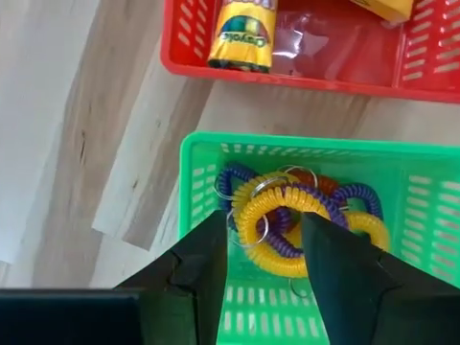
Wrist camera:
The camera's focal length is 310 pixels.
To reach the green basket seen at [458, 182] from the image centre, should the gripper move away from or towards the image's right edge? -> towards
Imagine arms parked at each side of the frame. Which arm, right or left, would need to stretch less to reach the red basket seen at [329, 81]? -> right
